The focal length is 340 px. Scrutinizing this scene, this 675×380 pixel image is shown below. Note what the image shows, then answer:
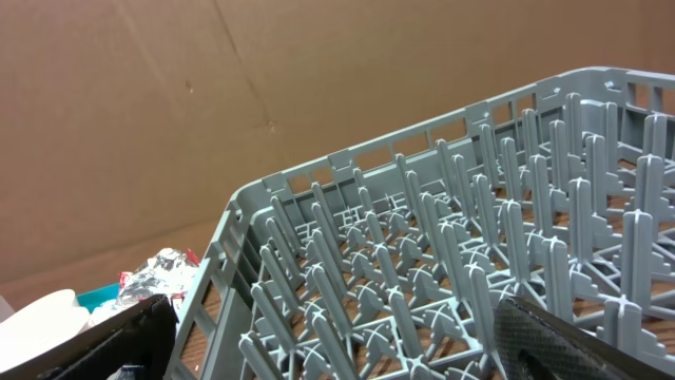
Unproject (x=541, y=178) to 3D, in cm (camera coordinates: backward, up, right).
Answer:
(-30.1, 0.9, 18.4)

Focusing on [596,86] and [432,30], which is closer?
[596,86]

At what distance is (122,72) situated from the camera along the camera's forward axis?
561 millimetres

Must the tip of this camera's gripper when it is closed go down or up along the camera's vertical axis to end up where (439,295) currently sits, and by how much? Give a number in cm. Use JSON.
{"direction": "down", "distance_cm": 5.9}

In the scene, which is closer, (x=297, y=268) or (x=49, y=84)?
(x=297, y=268)

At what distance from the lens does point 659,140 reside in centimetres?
33.3

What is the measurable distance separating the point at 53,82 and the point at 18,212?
297 mm

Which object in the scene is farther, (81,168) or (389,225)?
(81,168)

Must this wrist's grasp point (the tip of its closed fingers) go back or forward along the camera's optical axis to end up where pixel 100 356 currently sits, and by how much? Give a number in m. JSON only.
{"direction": "back", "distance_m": 0.029}

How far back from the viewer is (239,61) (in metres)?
0.549

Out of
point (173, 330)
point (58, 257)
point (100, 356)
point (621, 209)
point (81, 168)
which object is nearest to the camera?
point (100, 356)

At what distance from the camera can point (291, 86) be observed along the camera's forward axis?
0.563 m

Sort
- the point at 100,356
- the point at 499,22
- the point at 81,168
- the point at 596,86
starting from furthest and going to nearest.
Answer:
the point at 81,168
the point at 499,22
the point at 596,86
the point at 100,356

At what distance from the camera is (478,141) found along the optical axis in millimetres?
443

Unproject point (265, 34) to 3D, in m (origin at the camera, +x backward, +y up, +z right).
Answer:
(-0.531, 0.240, -0.108)

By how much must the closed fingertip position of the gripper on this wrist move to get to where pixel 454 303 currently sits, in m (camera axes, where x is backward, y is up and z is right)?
(-0.190, -0.061, 0.100)

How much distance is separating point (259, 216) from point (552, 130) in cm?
35.2

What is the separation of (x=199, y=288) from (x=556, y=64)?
60.1 centimetres

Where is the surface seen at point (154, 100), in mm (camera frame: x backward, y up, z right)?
(-578, 149, -306)

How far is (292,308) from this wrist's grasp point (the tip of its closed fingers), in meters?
0.266

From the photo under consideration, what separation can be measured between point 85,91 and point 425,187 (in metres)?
0.579

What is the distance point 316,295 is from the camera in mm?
372

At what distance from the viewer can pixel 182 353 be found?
10.12 inches

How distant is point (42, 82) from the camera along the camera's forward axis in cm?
57.1

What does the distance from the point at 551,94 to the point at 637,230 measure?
0.916 feet

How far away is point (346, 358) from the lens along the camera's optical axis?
0.237 meters

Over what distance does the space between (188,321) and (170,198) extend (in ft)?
1.487
